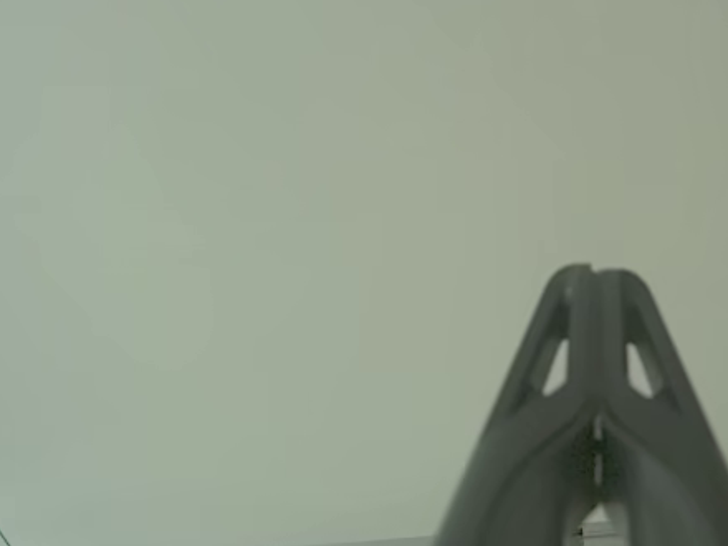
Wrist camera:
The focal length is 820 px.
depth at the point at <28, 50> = 83.9 cm.
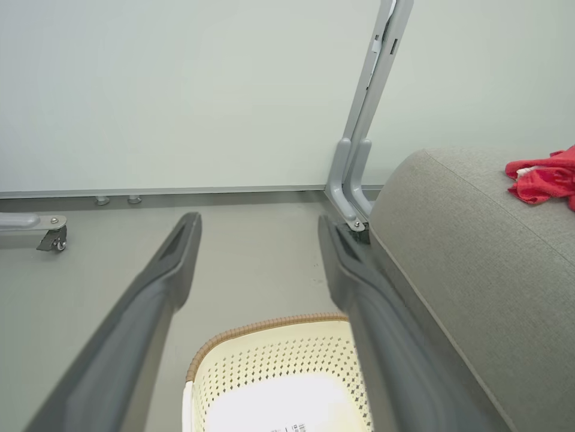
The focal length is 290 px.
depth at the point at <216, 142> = 76.8 cm.
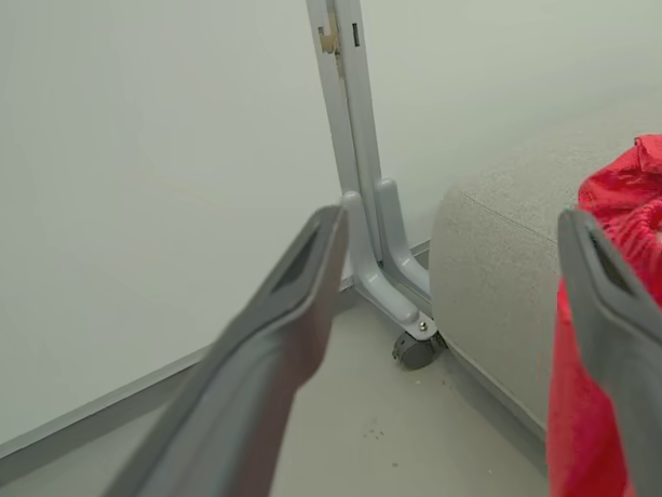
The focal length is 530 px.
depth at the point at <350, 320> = 99.9 cm.
